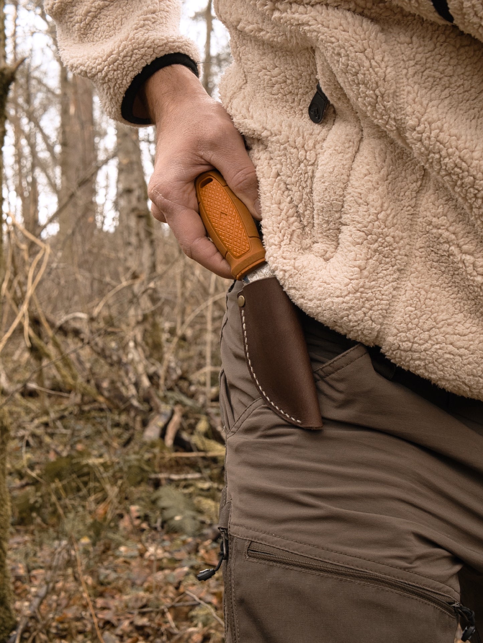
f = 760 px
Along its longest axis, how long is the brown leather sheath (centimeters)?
11.1 centimeters

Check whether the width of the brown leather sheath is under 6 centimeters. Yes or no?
yes

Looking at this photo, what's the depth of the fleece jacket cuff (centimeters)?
62.5 centimeters

